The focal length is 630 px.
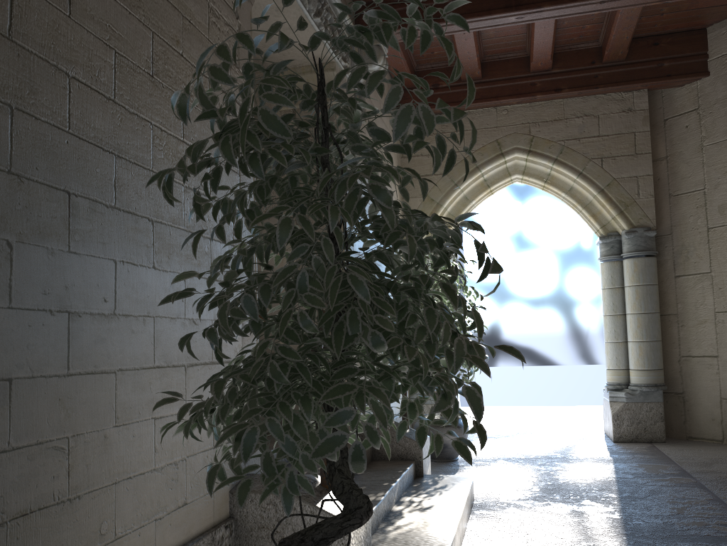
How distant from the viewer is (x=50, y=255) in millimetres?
1360

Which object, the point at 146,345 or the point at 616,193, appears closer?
the point at 146,345

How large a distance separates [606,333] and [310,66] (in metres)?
3.40

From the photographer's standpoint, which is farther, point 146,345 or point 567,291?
point 567,291

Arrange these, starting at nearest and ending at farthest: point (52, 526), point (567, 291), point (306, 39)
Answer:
point (52, 526)
point (306, 39)
point (567, 291)

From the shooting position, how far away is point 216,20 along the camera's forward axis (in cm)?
220

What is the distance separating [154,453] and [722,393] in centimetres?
471

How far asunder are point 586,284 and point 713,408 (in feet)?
7.71

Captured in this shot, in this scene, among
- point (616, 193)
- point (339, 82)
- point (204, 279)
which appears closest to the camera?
point (339, 82)

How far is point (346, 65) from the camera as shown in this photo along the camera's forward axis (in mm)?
3855

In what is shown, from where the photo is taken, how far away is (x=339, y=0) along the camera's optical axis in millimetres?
3671

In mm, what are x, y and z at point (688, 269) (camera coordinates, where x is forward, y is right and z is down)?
(5200, 2686, -275)

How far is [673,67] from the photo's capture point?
514 cm

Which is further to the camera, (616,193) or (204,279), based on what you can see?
(616,193)

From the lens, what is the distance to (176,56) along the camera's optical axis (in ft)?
6.29

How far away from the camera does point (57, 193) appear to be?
1.39 m

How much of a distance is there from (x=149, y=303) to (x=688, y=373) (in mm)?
4807

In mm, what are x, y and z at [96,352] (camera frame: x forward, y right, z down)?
(1493, -633, 118)

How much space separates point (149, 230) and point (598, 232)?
4641 millimetres

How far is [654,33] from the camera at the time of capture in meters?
5.15

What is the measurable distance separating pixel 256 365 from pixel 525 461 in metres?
3.76

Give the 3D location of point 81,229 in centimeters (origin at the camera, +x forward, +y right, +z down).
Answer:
(146, -66, -17)

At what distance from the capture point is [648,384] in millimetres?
5134
